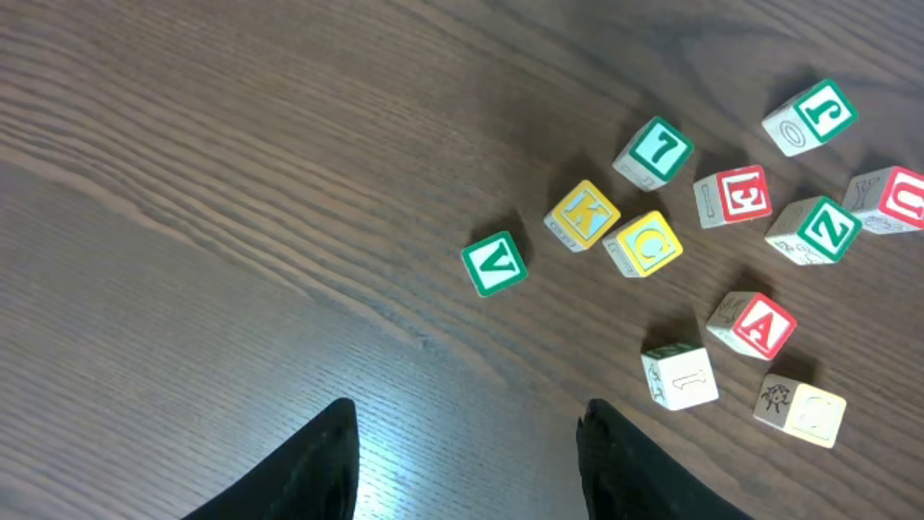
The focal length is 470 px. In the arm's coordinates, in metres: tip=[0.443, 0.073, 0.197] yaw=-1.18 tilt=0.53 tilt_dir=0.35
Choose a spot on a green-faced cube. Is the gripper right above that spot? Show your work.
Green-faced cube: at (816, 228)
Where the gripper would land: (455, 338)
Gap right in the image ≈ 0.211 m
Gap up in the image ≈ 0.068 m
Image right, in the arm's axes = (cos(yaw), sin(yaw)) = (cos(-1.18), sin(-1.18)) = (0.381, -0.925)
Image up, in the arm's axes = (-sin(yaw), cos(yaw)) = (0.925, 0.381)
Move = gap right × image right + gap up × image up = 0.211 × (0.381, -0.925) + 0.068 × (0.925, 0.381) = (0.143, -0.169) m
Target = tip + move = (0.443, 0.073) + (0.143, -0.169) = (0.586, -0.096) m
Length of the move = √(0.143² + (-0.169)²) = 0.221 m
Lined up (within 0.02 m)? 0.221 ≥ 0.02, so no
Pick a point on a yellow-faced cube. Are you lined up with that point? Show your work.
Yellow-faced cube: at (643, 246)
Where the gripper would land: (455, 338)
Gap right in the image ≈ 0.108 m
Gap up in the image ≈ 0.056 m
Image right, in the arm's axes = (cos(yaw), sin(yaw)) = (cos(-1.18), sin(-1.18)) = (0.381, -0.925)
Image up, in the arm's axes = (-sin(yaw), cos(yaw)) = (0.925, 0.381)
Move = gap right × image right + gap up × image up = 0.108 × (0.381, -0.925) + 0.056 × (0.925, 0.381) = (0.093, -0.079) m
Target = tip + move = (0.443, 0.073) + (0.093, -0.079) = (0.536, -0.006) m
Length of the move = √(0.093² + (-0.079)²) = 0.122 m
Lined up (within 0.02 m)? 0.122 ≥ 0.02, so no
